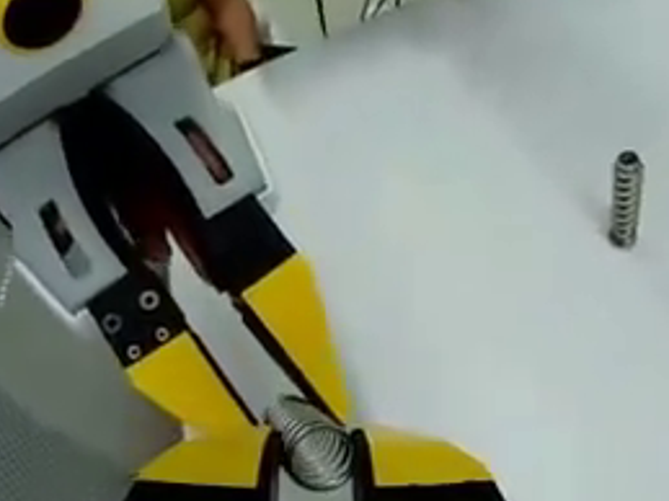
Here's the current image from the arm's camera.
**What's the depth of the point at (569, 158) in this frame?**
The camera is 12.8 in from the point at (569, 158).

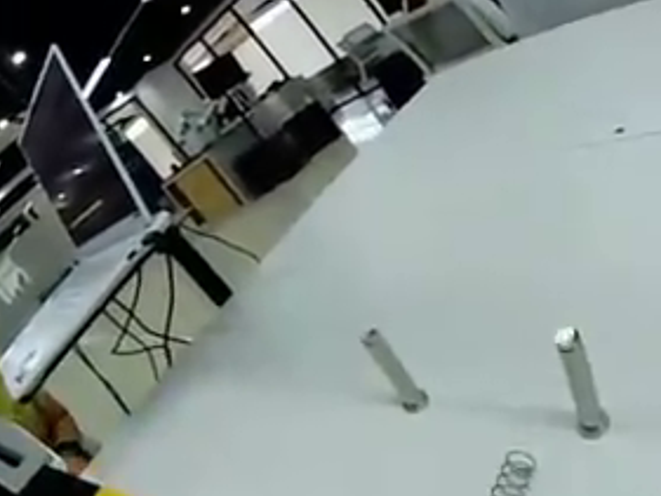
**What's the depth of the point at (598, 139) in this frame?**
The camera is 17.0 in from the point at (598, 139).

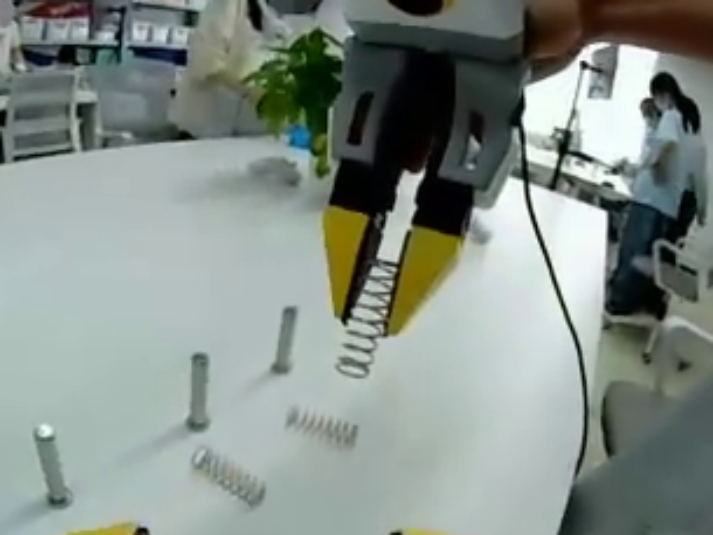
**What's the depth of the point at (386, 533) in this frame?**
The camera is 10.6 in from the point at (386, 533).

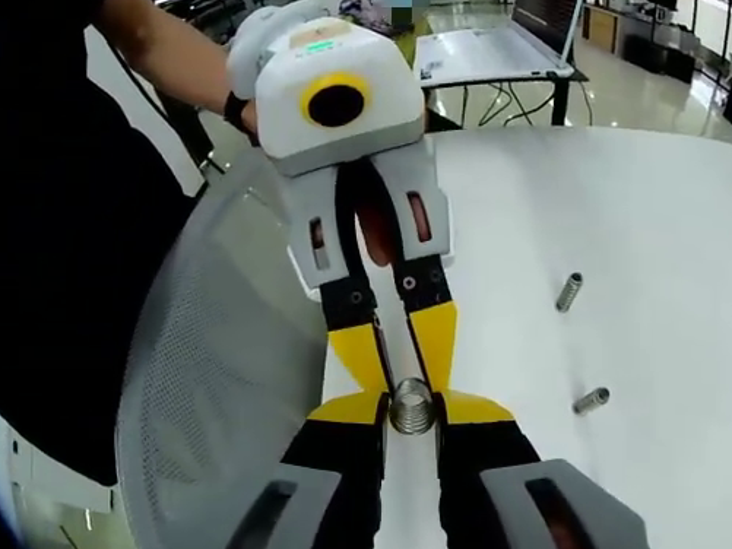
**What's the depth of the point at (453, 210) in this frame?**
The camera is 16.0 in from the point at (453, 210).

